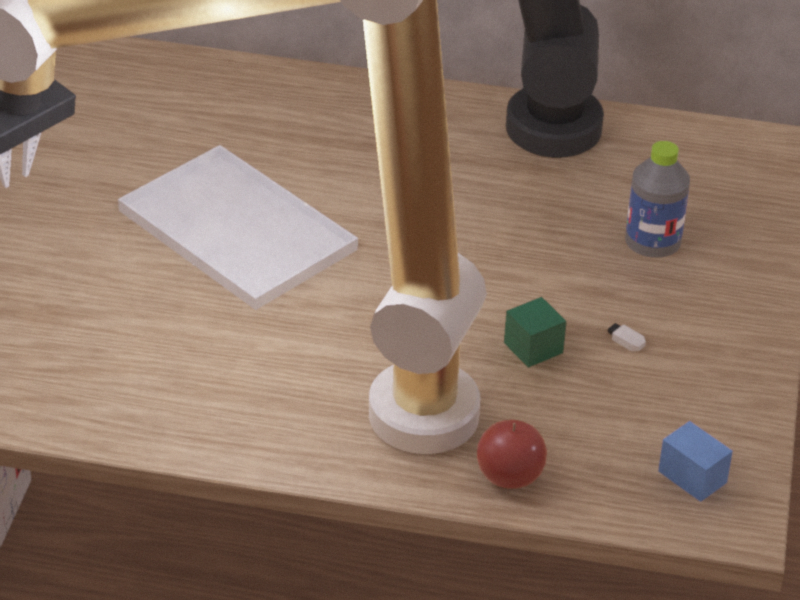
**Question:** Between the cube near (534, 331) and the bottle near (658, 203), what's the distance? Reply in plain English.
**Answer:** Around 24 centimeters, point to point.

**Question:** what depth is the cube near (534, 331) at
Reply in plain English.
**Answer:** I'd estimate 231 centimeters.

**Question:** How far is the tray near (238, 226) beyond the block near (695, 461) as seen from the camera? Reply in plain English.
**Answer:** About 33 centimeters further away.

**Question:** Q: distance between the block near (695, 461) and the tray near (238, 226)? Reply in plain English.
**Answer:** Straight line: 64 centimeters.

